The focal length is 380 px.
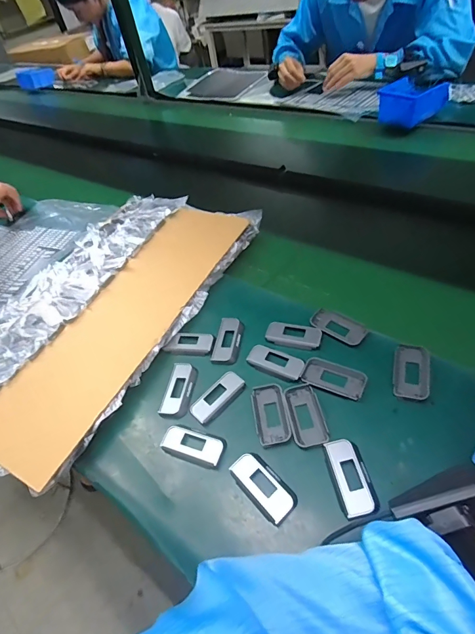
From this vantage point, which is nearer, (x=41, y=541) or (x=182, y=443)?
(x=182, y=443)

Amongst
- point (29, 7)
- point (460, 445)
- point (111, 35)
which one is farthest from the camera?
point (111, 35)

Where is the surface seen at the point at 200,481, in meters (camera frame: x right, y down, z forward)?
(-0.042, 0.185, 0.423)

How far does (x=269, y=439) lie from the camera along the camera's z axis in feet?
1.419

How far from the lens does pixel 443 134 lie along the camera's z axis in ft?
2.886

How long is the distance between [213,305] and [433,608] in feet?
1.414

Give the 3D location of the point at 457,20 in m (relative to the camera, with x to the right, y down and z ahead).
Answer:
(0.600, -0.810, 1.026)

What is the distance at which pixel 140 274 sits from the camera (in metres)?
0.647

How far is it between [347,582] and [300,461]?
146 mm

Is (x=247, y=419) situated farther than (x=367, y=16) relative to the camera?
No

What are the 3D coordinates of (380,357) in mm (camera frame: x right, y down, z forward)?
(179, 50, 470)

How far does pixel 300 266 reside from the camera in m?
0.630

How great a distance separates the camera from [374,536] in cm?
28.7

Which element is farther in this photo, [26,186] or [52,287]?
[26,186]

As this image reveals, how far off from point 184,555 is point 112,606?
82.3cm

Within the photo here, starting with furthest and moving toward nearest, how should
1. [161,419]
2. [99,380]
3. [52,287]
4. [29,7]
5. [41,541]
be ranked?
[29,7] → [41,541] → [52,287] → [99,380] → [161,419]

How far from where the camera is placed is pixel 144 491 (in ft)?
1.401

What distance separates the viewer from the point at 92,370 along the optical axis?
55.0 centimetres

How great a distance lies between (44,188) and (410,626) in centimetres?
131.9

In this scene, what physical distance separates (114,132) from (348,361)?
64.38 inches

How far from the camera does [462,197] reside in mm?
926

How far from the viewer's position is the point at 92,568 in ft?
3.293

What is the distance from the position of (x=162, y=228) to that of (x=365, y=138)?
644 mm
